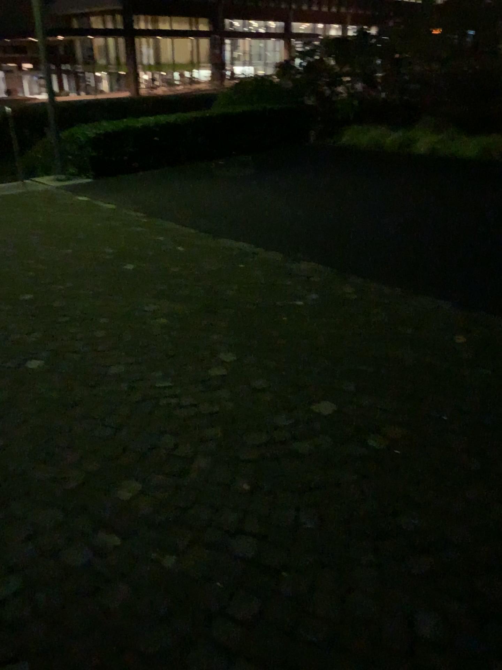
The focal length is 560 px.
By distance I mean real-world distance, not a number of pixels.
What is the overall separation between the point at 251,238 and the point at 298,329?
1910 mm

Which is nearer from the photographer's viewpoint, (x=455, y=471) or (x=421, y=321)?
(x=455, y=471)

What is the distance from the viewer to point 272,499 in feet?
6.42

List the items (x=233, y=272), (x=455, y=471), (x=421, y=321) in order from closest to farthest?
1. (x=455, y=471)
2. (x=421, y=321)
3. (x=233, y=272)

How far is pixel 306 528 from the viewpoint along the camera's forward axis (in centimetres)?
184

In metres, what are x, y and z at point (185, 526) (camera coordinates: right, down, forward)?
(-0.22, 0.66, 1.87)

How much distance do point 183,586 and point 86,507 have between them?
0.49 meters

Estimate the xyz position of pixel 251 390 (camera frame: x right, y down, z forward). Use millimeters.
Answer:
(5, 292, 2619)

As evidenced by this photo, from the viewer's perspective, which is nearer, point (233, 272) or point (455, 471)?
point (455, 471)

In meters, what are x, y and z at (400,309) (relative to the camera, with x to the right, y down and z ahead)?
(0.93, -0.12, 3.46)

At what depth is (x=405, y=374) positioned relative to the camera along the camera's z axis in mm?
2725

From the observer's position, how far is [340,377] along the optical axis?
2715 mm

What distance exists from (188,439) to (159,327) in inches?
44.2

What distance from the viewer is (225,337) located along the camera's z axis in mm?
3129

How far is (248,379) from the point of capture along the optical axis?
2705mm

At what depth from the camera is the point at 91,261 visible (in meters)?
4.45

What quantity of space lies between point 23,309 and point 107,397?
137cm

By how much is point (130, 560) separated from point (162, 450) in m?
0.54

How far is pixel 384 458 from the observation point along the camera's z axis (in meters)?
2.15

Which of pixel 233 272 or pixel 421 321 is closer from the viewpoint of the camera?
pixel 421 321

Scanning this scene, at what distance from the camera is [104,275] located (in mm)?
4152

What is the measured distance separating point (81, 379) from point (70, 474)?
71 cm

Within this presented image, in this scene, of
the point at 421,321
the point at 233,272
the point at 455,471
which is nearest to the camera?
the point at 455,471
